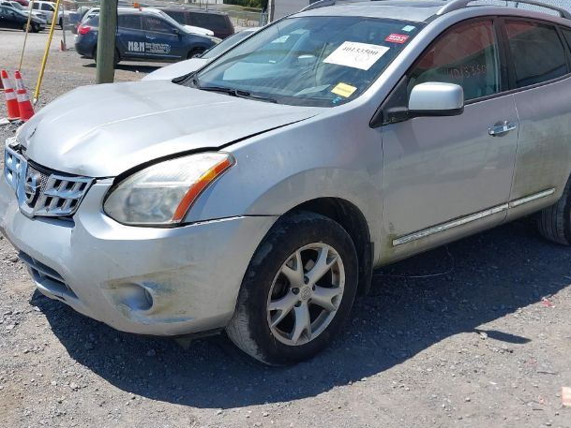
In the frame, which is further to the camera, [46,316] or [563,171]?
[563,171]

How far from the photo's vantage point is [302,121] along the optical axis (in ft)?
10.8

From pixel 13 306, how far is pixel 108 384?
1000 mm

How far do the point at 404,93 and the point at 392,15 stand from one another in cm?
75

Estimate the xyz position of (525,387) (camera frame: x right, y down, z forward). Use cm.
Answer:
(120, 87, 336)

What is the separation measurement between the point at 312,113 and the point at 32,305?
197cm

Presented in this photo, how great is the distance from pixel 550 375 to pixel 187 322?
6.26 ft

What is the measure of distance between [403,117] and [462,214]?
0.84m

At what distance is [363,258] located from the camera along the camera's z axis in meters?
3.65

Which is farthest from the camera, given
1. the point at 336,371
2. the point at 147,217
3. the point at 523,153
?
the point at 523,153

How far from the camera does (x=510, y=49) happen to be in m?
4.39

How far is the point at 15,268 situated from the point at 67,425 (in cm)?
175

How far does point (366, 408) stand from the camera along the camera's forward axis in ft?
10.2

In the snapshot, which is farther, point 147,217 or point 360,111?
point 360,111

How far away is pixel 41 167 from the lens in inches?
127

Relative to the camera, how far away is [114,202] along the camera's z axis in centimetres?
293

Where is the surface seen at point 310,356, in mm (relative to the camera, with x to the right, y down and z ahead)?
(130, 729, 3447)

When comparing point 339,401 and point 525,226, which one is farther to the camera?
point 525,226

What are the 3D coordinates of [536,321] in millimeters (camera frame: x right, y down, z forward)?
(1527, 654, 4076)

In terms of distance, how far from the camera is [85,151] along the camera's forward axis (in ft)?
10.2

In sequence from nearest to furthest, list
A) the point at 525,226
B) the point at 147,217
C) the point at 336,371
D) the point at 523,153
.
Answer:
the point at 147,217 → the point at 336,371 → the point at 523,153 → the point at 525,226

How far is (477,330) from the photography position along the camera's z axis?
3925mm

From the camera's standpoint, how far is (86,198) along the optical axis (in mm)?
2970
